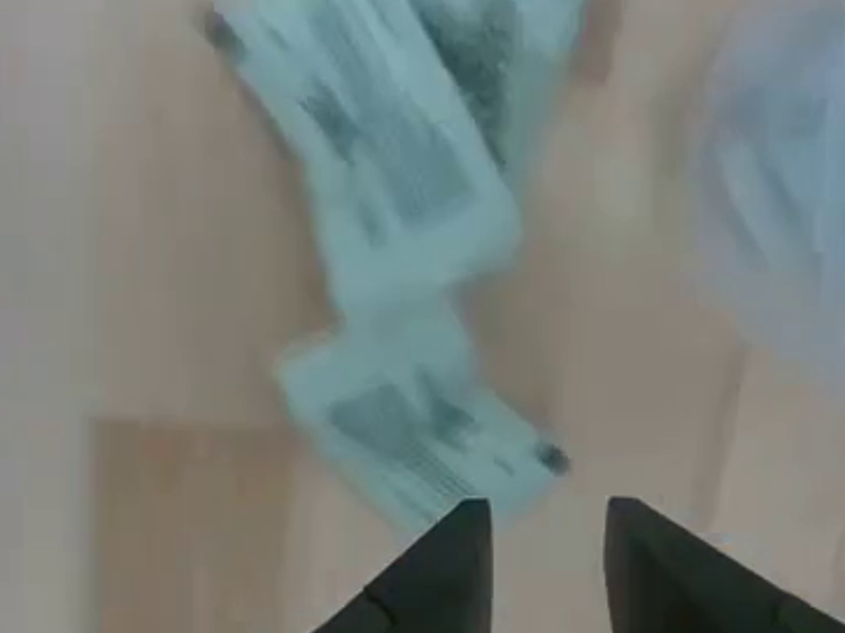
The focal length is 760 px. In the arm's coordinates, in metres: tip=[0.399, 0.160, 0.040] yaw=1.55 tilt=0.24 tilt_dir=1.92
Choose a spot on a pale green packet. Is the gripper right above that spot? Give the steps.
Pale green packet: at (415, 429)
Where the gripper would land: (477, 422)
Error right in the image: about -0.013 m
Error up in the image: about 0.000 m
Image right, in the arm's axes = (cos(yaw), sin(yaw)) = (cos(1.55), sin(1.55)) = (0.021, 1.000)
Image up, in the arm's axes = (-sin(yaw), cos(yaw)) = (-1.000, 0.021)
Move = error right * image right + error up * image up = -0.013 * (0.021, 1.000) + 0.000 * (-1.000, 0.021) = (0.000, -0.013) m
Goal = tip + move = (0.399, 0.160) + (0.000, -0.013) = (0.399, 0.147) m
Distance to move = sqrt(0.000^2 + (-0.013)^2) = 0.013 m
Lined up (within 0.02 m)? 0.013 < 0.02, so yes
